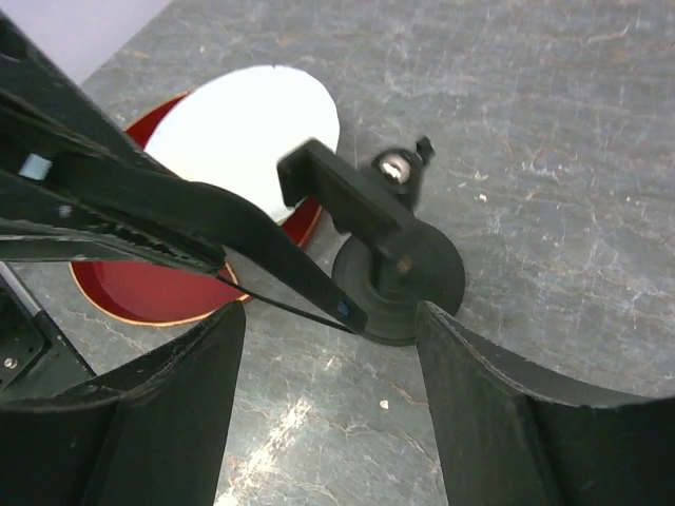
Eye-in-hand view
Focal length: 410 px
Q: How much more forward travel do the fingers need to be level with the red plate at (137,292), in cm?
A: Roughly 16.3 cm.
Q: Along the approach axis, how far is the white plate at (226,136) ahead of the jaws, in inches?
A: Roughly 11.8 in.
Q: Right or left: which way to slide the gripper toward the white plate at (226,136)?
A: Left.
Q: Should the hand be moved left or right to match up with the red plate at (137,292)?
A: Left.
